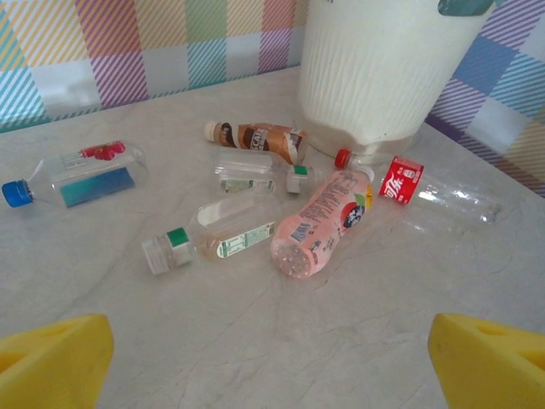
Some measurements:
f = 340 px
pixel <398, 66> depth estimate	41.1cm
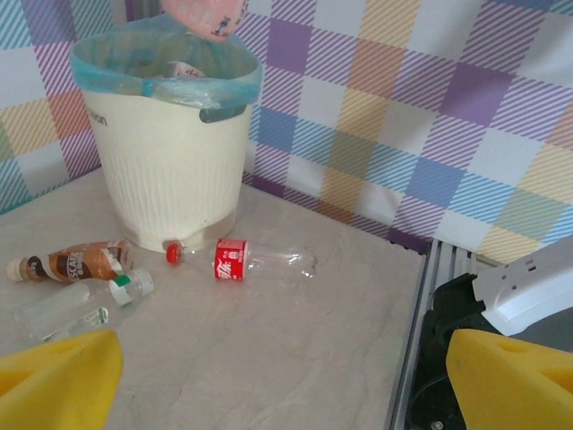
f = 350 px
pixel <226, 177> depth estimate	54.9cm
